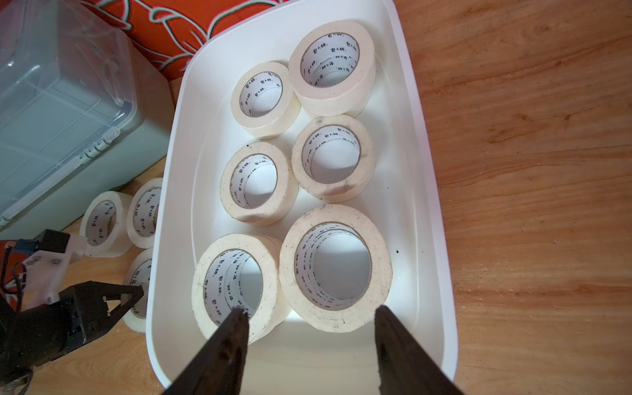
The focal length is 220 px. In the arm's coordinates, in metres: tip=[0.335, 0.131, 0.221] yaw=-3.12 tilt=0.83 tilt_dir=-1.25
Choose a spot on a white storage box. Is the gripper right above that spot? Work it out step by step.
White storage box: at (303, 359)
Going straight down, the gripper lands at: (361, 289)
Gap right in the image: about -0.077 m
Gap up in the image: about -0.080 m
Image right, in the arm's axes = (cos(yaw), sin(yaw)) = (cos(-3.12), sin(-3.12)) = (-1.000, -0.022)
Image up, in the arm's axes = (-sin(yaw), cos(yaw)) = (0.022, -1.000)
Move = gap right * image right + gap up * image up = -0.077 * (-1.000, -0.022) + (-0.080) * (0.022, -1.000) = (0.075, 0.082) m
Goal = tip + move = (0.335, 0.131) + (0.075, 0.082) = (0.410, 0.213) m
Distance to move = sqrt(0.075^2 + 0.082^2) = 0.111 m
Lined up (within 0.02 m)? 0.111 >= 0.02, so no
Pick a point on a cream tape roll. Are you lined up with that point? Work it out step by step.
Cream tape roll: at (229, 285)
Going straight down, the gripper lands at: (361, 289)
Gap right in the image: about -0.179 m
Gap up in the image: about 0.000 m
Image right, in the arm's axes = (cos(yaw), sin(yaw)) = (cos(-3.12), sin(-3.12)) = (-1.000, -0.022)
Image up, in the arm's axes = (-sin(yaw), cos(yaw)) = (0.022, -1.000)
Move = gap right * image right + gap up * image up = -0.179 * (-1.000, -0.022) + 0.000 * (0.022, -1.000) = (0.179, 0.004) m
Goal = tip + move = (0.335, 0.131) + (0.179, 0.004) = (0.514, 0.135) m
Distance to move = sqrt(0.179^2 + 0.004^2) = 0.179 m
Lined up (within 0.02 m)? 0.179 >= 0.02, so no
